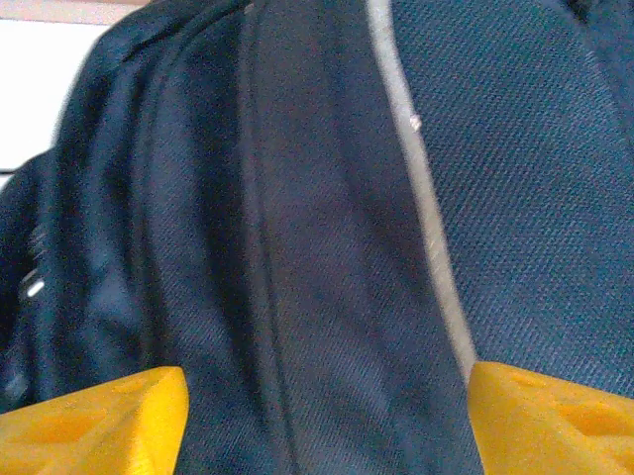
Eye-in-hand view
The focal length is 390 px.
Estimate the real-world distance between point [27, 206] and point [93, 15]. 0.171 m
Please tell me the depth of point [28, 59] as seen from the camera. 0.215 m
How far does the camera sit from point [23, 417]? 0.067 m
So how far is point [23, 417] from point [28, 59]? 0.225 m
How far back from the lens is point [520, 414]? 0.070 m
